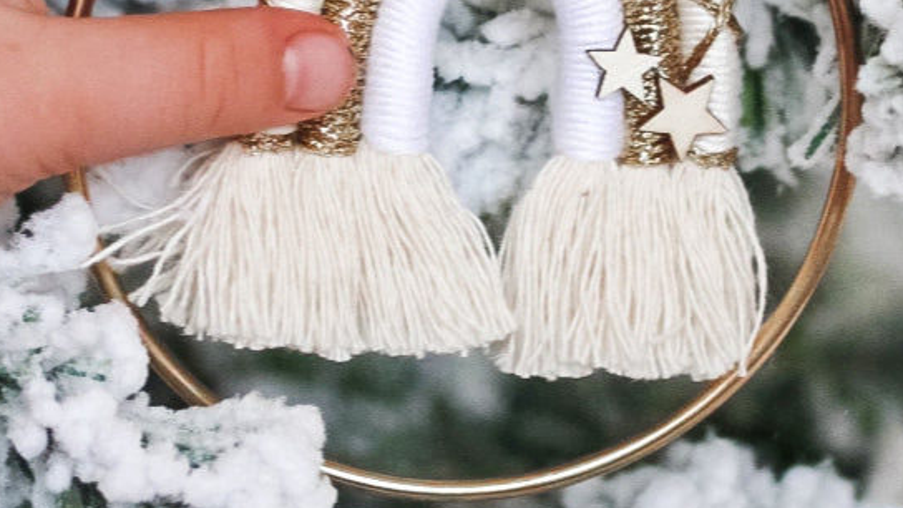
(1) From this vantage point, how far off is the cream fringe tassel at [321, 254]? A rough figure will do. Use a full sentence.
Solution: The distance between the lens and the cream fringe tassel at [321, 254] is 33 cm.
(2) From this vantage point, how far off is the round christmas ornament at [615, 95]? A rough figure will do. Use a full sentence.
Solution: The distance between the lens and the round christmas ornament at [615, 95] is 33 cm.
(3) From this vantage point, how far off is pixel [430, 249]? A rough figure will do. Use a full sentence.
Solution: The distance between the lens and pixel [430, 249] is 33 cm.
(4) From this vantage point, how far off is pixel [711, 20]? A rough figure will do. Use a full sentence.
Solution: The distance between the lens and pixel [711, 20] is 33 cm.
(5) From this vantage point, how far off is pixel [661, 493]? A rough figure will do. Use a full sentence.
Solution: The distance between the lens and pixel [661, 493] is 35 cm.
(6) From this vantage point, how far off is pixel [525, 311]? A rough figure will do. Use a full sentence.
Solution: The distance between the lens and pixel [525, 311] is 33 cm.
